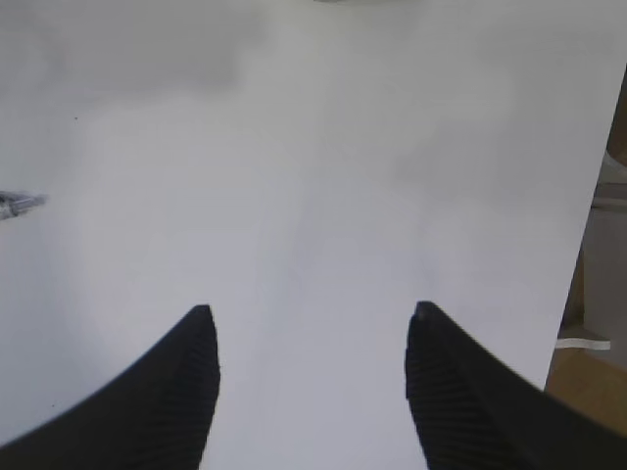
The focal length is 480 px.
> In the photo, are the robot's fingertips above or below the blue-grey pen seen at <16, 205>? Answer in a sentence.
In the photo, the robot's fingertips are below the blue-grey pen seen at <16, 205>.
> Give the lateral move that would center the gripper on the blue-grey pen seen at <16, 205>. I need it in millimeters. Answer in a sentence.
To line the gripper up with the blue-grey pen seen at <16, 205>, it needs to move 164 millimeters left.
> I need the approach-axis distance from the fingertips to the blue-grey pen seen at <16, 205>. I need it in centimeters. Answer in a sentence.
The blue-grey pen seen at <16, 205> lies ahead of the gripper tips, along the gripper axis, by 15.7 centimeters.
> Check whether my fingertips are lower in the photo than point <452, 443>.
No.
